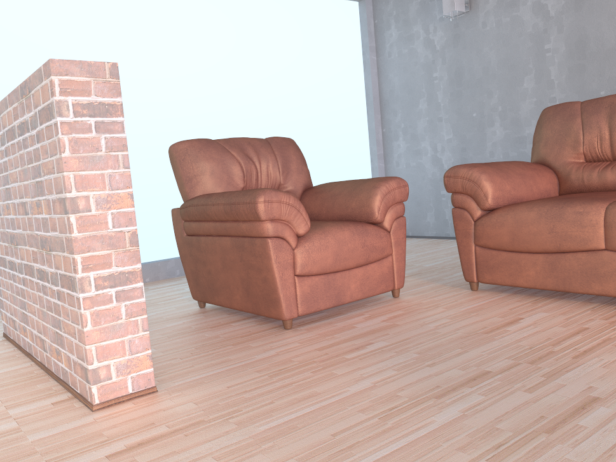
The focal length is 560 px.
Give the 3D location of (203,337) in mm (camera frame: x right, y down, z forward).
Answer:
(-456, 467, 2464)

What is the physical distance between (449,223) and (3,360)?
3.79m

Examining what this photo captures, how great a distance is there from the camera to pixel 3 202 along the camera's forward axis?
7.93ft

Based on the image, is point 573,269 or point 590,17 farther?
point 590,17

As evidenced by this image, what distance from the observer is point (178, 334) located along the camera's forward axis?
256 centimetres

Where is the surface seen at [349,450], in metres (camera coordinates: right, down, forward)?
(0.10, 0.52, 1.33)

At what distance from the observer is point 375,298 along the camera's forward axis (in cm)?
294

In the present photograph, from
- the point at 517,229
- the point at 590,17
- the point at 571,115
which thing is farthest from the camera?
the point at 590,17

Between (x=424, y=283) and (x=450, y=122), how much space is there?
222 cm

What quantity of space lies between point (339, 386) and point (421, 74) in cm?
400

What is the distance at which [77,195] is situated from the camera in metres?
1.68

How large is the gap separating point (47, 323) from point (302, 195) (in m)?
1.62

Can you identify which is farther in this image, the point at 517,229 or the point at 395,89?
the point at 395,89

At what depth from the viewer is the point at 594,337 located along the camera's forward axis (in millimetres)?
1996

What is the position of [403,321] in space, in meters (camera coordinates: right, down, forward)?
(0.41, 0.39, 2.43)

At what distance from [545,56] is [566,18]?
0.28 metres

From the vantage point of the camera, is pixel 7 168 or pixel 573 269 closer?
pixel 7 168

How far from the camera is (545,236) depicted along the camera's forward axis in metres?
2.52

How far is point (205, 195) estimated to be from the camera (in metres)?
2.73

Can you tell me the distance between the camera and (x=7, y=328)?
2.73m

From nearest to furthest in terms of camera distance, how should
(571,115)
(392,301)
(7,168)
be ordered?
(7,168) → (392,301) → (571,115)

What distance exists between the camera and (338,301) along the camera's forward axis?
103 inches

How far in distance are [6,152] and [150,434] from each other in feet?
4.50
